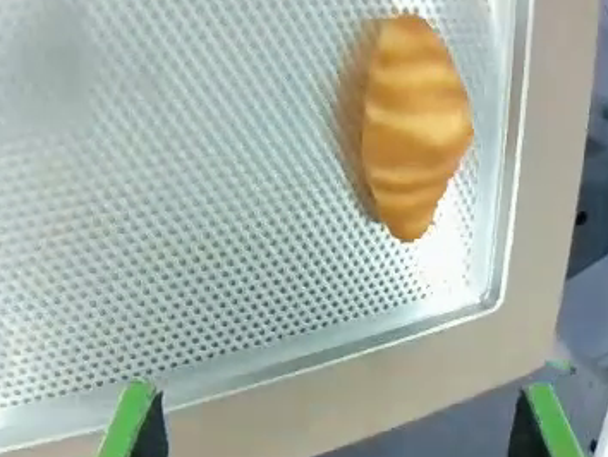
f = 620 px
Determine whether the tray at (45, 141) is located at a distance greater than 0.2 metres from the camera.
yes
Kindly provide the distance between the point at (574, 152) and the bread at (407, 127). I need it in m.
0.202 metres
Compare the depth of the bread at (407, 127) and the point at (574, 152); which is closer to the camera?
the bread at (407, 127)
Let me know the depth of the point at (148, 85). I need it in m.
0.317 metres
